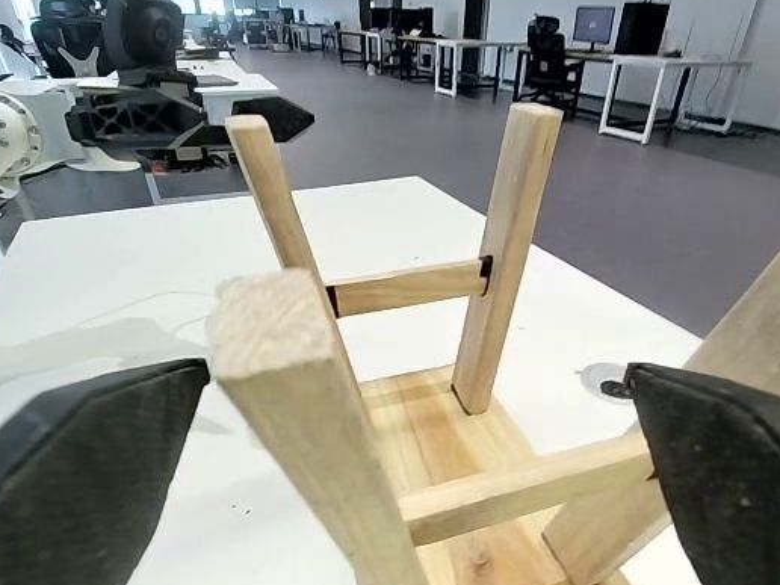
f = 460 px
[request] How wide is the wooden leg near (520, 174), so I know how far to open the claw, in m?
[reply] 0.024 meters.
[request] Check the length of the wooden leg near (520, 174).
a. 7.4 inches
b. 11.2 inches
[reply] a
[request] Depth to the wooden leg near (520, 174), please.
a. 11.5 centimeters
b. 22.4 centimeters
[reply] b
